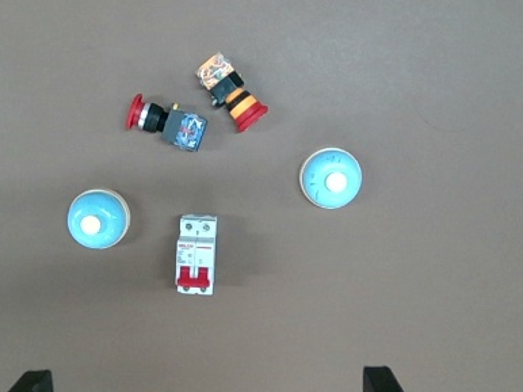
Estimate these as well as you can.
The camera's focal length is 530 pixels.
The z-distance from the camera to the white breaker is 50.5 cm.
The longest measurement of the white breaker is around 7.9 cm.
To fit around the white breaker, the fingers should spread 3.6 cm.
